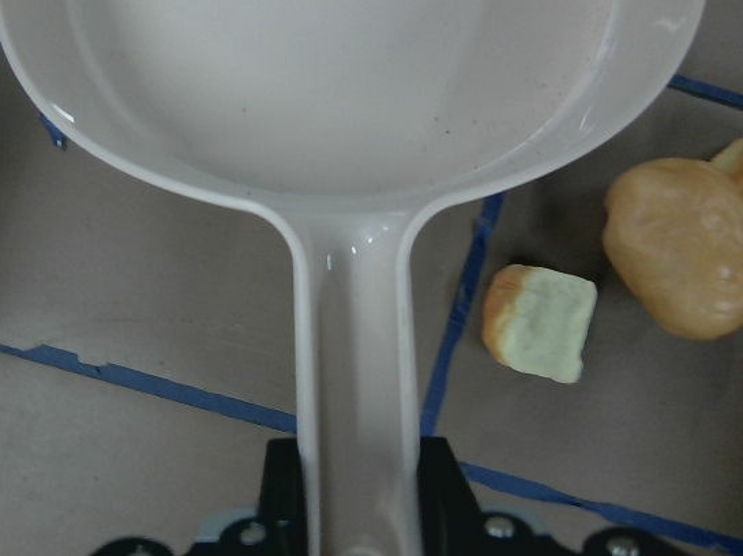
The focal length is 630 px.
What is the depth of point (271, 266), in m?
0.376
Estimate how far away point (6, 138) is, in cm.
36.8
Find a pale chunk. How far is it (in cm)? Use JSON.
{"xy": [537, 323], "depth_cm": 35.4}
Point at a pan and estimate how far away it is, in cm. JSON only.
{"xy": [348, 44], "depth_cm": 22.4}
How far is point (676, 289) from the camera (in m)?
0.330
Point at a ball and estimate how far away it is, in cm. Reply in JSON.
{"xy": [676, 250], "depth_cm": 32.6}
